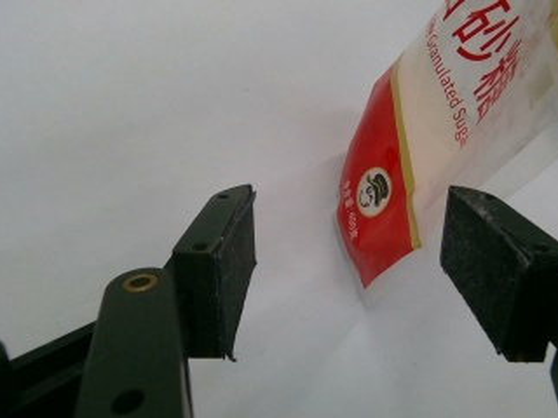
Estimate how far from the lens point (44, 208) is. [mm] Roughly is fine.
Answer: 172 mm
Tell me which of point (201, 201) and point (464, 187) is more distant from the lens.
Answer: point (201, 201)
How far back from the lens is point (517, 77) (mm)? Roughly is fine.
Answer: 98 mm
Which is closest to the camera between point (443, 289) and point (131, 345)?
Answer: point (131, 345)
Please tell me the depth of point (511, 382) as seen from the camera. [mm] Roughly is fine.
Answer: 172 mm
